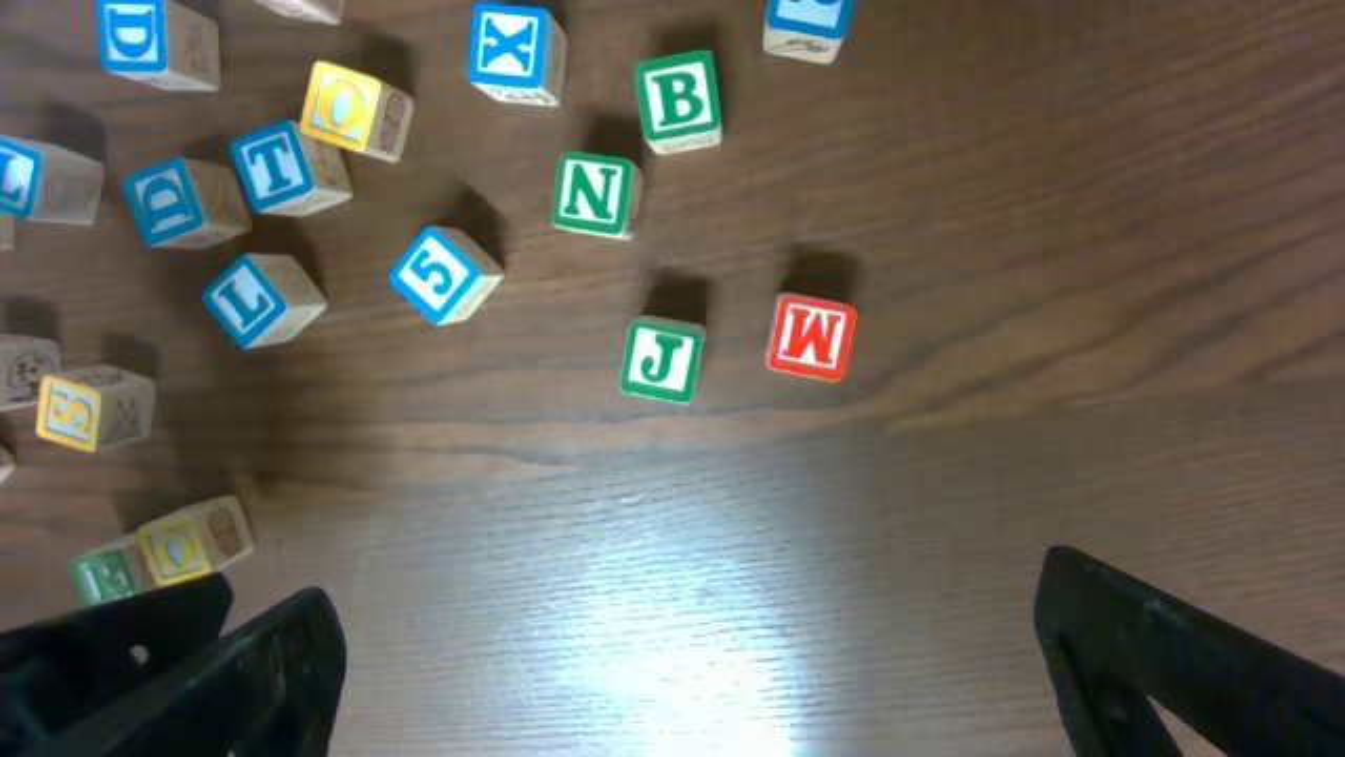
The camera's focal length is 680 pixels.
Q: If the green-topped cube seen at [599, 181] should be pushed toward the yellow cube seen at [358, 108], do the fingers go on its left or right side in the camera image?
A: right
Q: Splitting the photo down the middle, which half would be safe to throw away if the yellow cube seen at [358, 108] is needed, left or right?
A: right
